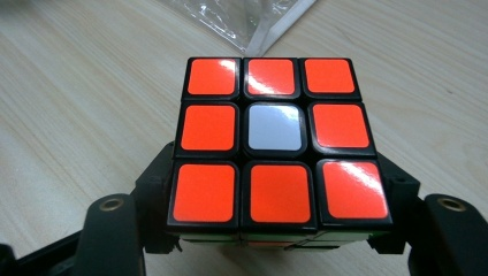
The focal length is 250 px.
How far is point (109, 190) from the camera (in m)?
0.13
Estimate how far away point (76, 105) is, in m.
0.15
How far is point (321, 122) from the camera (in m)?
0.07
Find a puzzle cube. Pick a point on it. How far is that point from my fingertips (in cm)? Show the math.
Where the fingertips would meet: at (263, 152), depth ≈ 11.2 cm
Puzzle cube: at (275, 140), depth ≈ 6.9 cm
Ahead = object depth − fingertip depth = 6.9 − 11.2 = -4.3 cm
Right of the fingertips ≈ 0.0 cm
Down from the fingertips ≈ -0.6 cm
Distance = √(ahead² + right² + down²) = √((-4.3)² + 0.0² + (-0.6)²) = 4.3 cm
